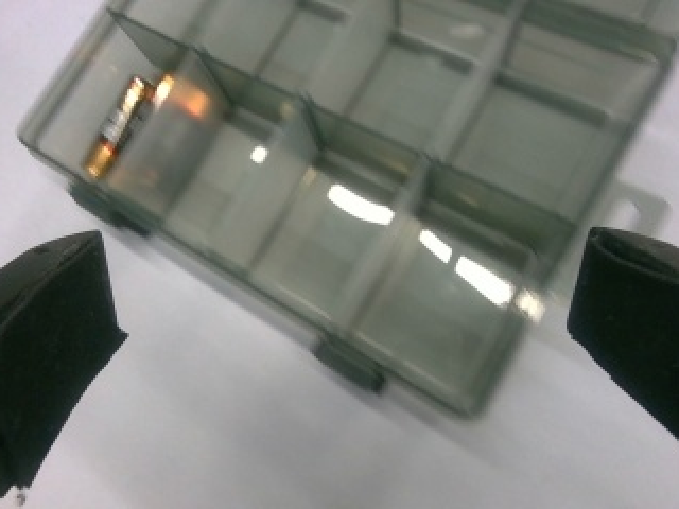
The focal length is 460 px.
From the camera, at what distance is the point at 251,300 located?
18.9cm

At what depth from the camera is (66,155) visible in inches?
8.47

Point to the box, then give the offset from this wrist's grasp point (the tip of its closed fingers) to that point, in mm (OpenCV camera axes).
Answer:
[368,191], offset (11, -32, 79)

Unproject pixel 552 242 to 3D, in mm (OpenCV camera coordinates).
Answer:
(70, -4, 156)

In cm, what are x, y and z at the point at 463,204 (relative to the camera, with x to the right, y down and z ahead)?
(4.5, -1.8, 17.1)

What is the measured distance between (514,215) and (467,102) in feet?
0.158

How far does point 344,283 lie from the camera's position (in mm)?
185

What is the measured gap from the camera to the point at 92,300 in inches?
2.96

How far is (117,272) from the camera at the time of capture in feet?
0.649

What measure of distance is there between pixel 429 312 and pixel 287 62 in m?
0.130

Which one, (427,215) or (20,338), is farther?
(427,215)

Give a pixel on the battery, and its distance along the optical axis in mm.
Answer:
(117, 126), 195 mm

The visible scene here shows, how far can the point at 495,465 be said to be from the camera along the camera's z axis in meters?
0.166

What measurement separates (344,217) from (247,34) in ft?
0.340

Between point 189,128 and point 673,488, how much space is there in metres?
0.216

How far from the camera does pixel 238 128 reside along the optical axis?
204mm

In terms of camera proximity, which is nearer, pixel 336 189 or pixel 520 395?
pixel 520 395

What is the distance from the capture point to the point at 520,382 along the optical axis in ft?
0.558

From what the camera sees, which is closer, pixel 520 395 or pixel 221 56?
pixel 520 395
